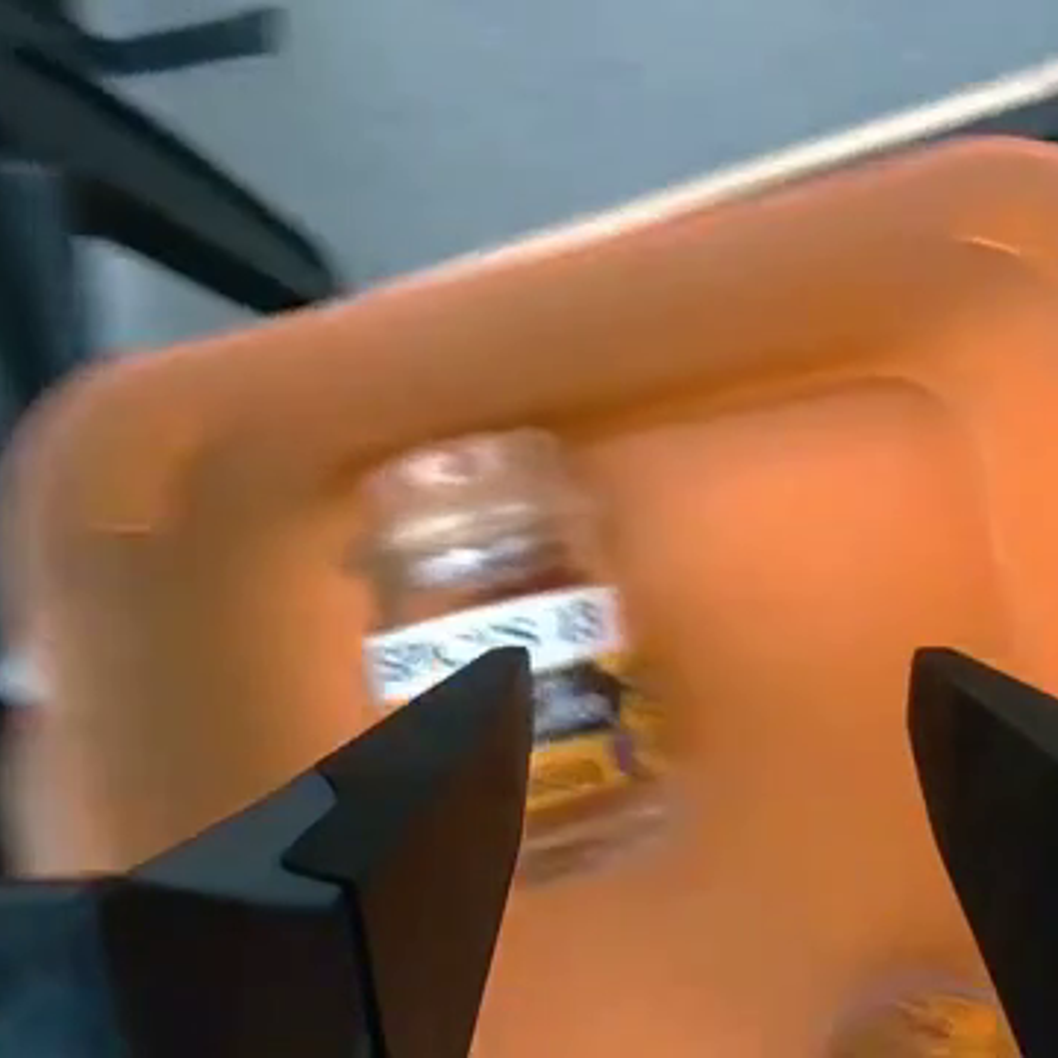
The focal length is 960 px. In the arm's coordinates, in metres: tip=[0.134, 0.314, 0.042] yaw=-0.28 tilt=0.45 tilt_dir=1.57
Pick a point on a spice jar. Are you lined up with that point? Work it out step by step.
Spice jar: pixel (486, 568)
Going straight down, the gripper lands at: (730, 678)
Gap right in the image ≈ -0.032 m
Gap up in the image ≈ 0.017 m
Image right, in the arm's axes = (cos(yaw), sin(yaw)) = (cos(-0.28), sin(-0.28)) = (0.961, -0.276)
Image up, in the arm's axes = (-sin(yaw), cos(yaw)) = (0.276, 0.961)
Move = gap right · image right + gap up · image up = -0.032 · (0.961, -0.276) + 0.017 · (0.276, 0.961) = (-0.026, 0.025) m
Target = tip + move = (0.134, 0.314) + (-0.026, 0.025) = (0.108, 0.339) m
Length of the move = √((-0.026)² + 0.025²) = 0.036 m
Lined up (within 0.02 m)? 0.036 ≥ 0.02, so no
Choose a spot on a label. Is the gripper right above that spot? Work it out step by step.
Label: pixel (598, 718)
Going straight down, the gripper lands at: (730, 678)
Gap right in the image ≈ -0.017 m
Gap up in the image ≈ -0.003 m
Image right, in the arm's axes = (cos(yaw), sin(yaw)) = (cos(-0.28), sin(-0.28)) = (0.961, -0.276)
Image up, in the arm's axes = (-sin(yaw), cos(yaw)) = (0.276, 0.961)
Move = gap right · image right + gap up · image up = -0.017 · (0.961, -0.276) + (-0.003) · (0.276, 0.961) = (-0.017, 0.002) m
Target = tip + move = (0.134, 0.314) + (-0.017, 0.002) = (0.117, 0.316) m
Length of the move = √((-0.017)² + 0.002²) = 0.017 m
Lined up (within 0.02 m)? 0.017 < 0.02, so yes
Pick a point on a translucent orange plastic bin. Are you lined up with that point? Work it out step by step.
Translucent orange plastic bin: pixel (865, 368)
Going straight down, the gripper lands at: (730, 678)
Gap right in the image ≈ 0.023 m
Gap up in the image ≈ 0.051 m
Image right, in the arm's axes = (cos(yaw), sin(yaw)) = (cos(-0.28), sin(-0.28)) = (0.961, -0.276)
Image up, in the arm's axes = (-sin(yaw), cos(yaw)) = (0.276, 0.961)
Move = gap right · image right + gap up · image up = 0.023 · (0.961, -0.276) + 0.051 · (0.276, 0.961) = (0.036, 0.043) m
Target = tip + move = (0.134, 0.314) + (0.036, 0.043) = (0.170, 0.357) m
Length of the move = √(0.036² + 0.043²) = 0.056 m
Lined up (within 0.02 m)? 0.056 ≥ 0.02, so no
